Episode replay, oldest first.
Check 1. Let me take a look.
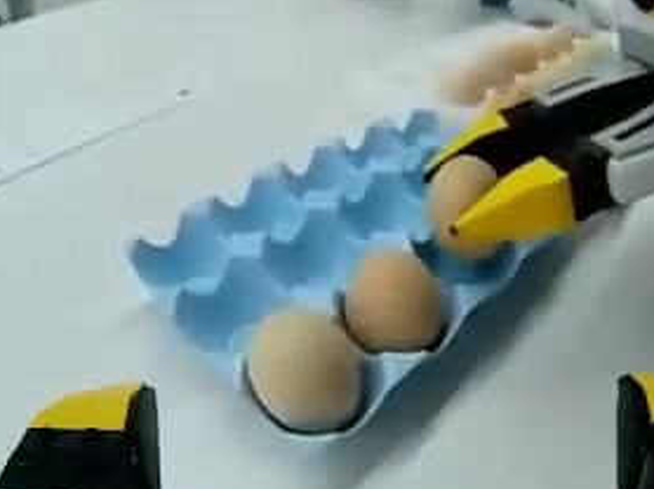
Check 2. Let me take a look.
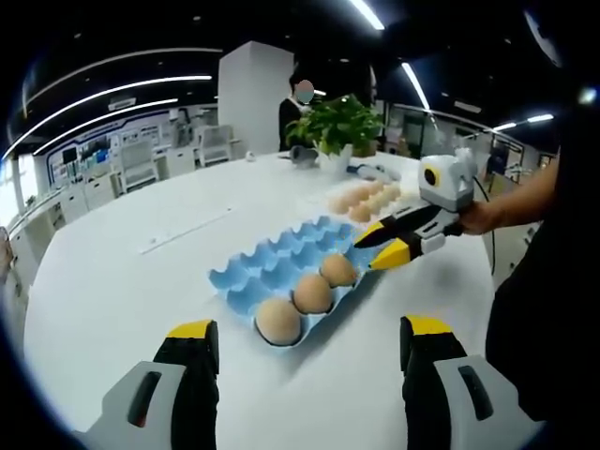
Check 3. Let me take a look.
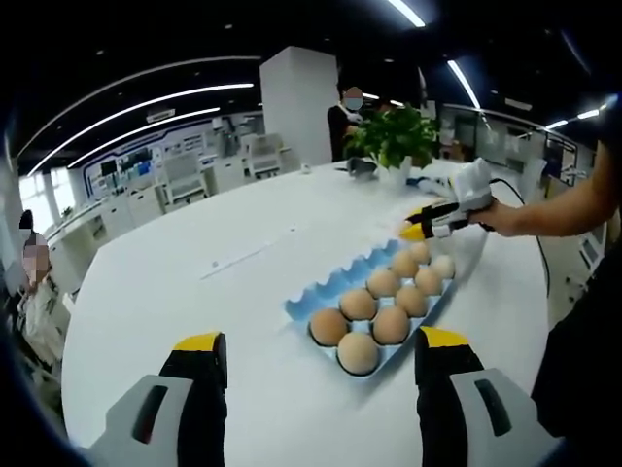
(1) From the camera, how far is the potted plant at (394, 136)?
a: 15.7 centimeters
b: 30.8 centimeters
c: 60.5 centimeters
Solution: c
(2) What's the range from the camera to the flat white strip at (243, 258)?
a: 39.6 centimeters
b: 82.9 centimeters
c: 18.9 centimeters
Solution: a
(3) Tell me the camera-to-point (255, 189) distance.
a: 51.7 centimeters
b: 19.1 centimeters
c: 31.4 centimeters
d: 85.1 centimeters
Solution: d
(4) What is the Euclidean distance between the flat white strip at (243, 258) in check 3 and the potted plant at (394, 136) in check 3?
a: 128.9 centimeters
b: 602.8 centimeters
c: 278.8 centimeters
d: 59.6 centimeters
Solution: d
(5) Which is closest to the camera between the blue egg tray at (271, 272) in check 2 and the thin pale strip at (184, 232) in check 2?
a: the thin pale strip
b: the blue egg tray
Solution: b
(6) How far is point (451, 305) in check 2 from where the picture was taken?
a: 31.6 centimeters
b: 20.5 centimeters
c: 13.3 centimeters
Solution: b
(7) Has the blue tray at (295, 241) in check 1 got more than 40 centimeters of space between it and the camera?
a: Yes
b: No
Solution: b
